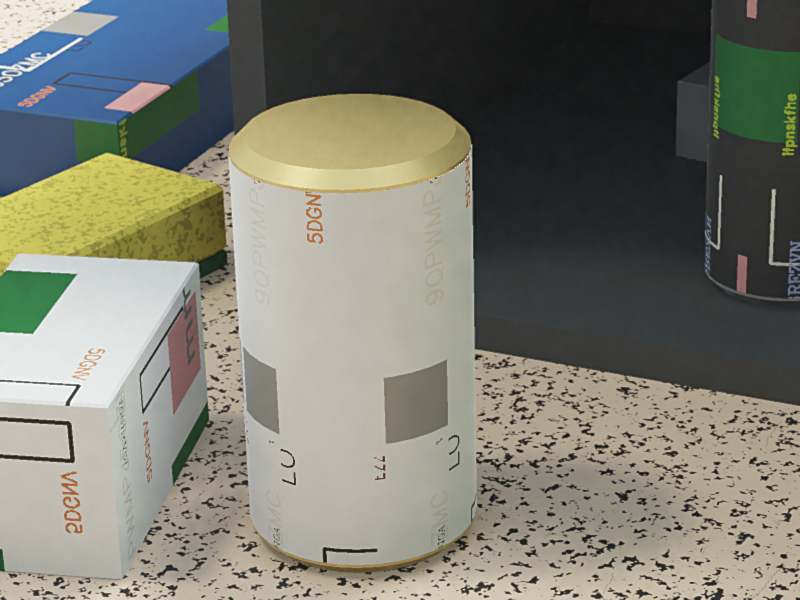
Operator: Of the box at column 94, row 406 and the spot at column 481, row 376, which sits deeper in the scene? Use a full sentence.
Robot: Given the box at column 94, row 406 and the spot at column 481, row 376, the farther one from the lens is the spot at column 481, row 376.
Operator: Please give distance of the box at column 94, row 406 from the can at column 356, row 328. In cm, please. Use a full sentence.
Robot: The 3D distance between the box at column 94, row 406 and the can at column 356, row 328 comes to 7.6 cm.
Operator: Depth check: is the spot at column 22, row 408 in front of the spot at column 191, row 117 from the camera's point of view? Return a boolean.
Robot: true
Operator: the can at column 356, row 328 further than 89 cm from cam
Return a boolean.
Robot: false
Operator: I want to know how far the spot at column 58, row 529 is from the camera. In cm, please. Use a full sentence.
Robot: The distance from the camera to the spot at column 58, row 529 is 66.6 cm.
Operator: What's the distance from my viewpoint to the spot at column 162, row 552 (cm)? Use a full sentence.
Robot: The spot at column 162, row 552 appears at a camera distance of 68.4 cm.
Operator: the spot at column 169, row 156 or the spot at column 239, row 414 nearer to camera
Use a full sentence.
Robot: For the spot at column 169, row 156 versus the spot at column 239, row 414, closer to the camera is the spot at column 239, row 414.
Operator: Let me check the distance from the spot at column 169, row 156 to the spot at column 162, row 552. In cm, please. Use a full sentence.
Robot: As the crow flies, the spot at column 169, row 156 to the spot at column 162, row 552 is 29.0 cm.
